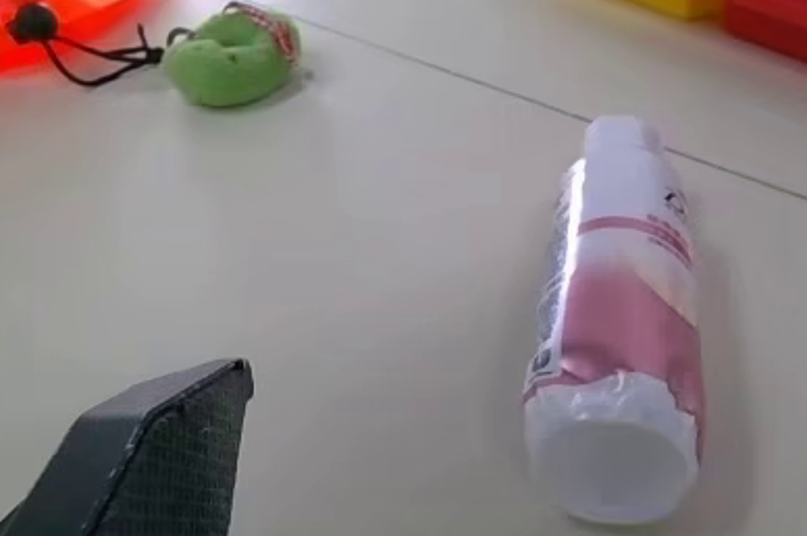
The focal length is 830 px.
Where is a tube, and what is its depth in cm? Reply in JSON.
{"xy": [618, 350], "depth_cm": 16.5}
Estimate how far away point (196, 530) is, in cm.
8.2
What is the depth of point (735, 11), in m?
0.39
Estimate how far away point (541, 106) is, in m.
0.34
